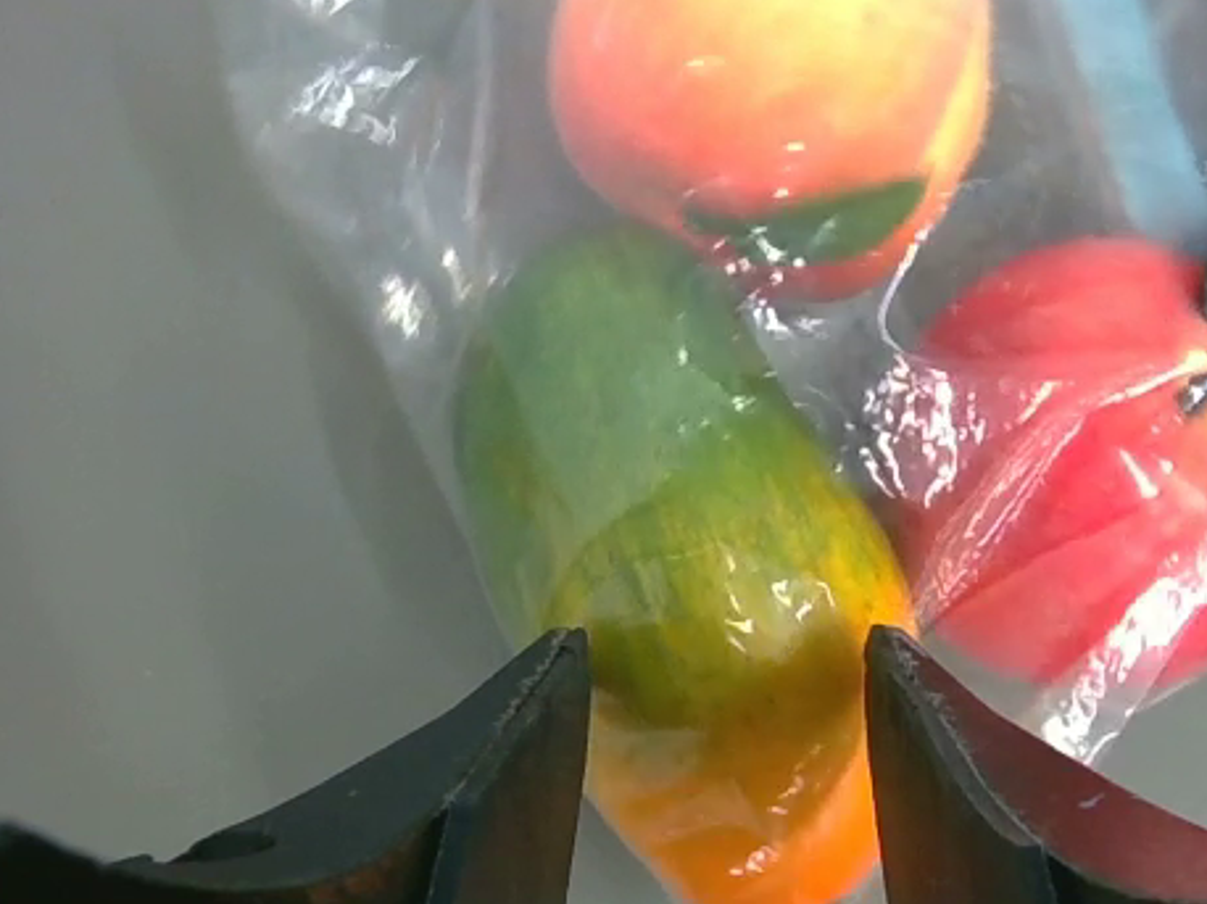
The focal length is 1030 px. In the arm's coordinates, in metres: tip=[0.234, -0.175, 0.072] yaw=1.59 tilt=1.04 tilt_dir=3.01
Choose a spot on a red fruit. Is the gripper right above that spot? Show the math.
Red fruit: pixel (1126, 523)
Where the gripper would land: (723, 653)
Error right in the image: about 0.060 m
Error up in the image: about 0.019 m
Image right, in the arm's axes = (cos(yaw), sin(yaw)) = (cos(1.59), sin(1.59)) = (-0.019, 1.000)
Image up, in the arm's axes = (-sin(yaw), cos(yaw)) = (-1.000, -0.019)
Move = error right * image right + error up * image up = 0.060 * (-0.019, 1.000) + 0.019 * (-1.000, -0.019) = (-0.020, 0.060) m
Target = tip + move = (0.234, -0.175) + (-0.020, 0.060) = (0.214, -0.115) m
Distance to move = sqrt((-0.020)^2 + 0.060^2) = 0.063 m
Lined up (within 0.02 m)? 0.063 >= 0.02, so no
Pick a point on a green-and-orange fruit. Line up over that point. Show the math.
Green-and-orange fruit: pixel (654, 494)
Where the gripper would land: (723, 653)
Error right in the image: about -0.011 m
Error up in the image: about 0.022 m
Image right, in the arm's axes = (cos(yaw), sin(yaw)) = (cos(1.59), sin(1.59)) = (-0.019, 1.000)
Image up, in the arm's axes = (-sin(yaw), cos(yaw)) = (-1.000, -0.019)
Move = error right * image right + error up * image up = -0.011 * (-0.019, 1.000) + 0.022 * (-1.000, -0.019) = (-0.022, -0.011) m
Target = tip + move = (0.234, -0.175) + (-0.022, -0.011) = (0.212, -0.186) m
Distance to move = sqrt((-0.022)^2 + (-0.011)^2) = 0.025 m
Lined up before the move (within 0.02 m)? 0.025 >= 0.02, so no
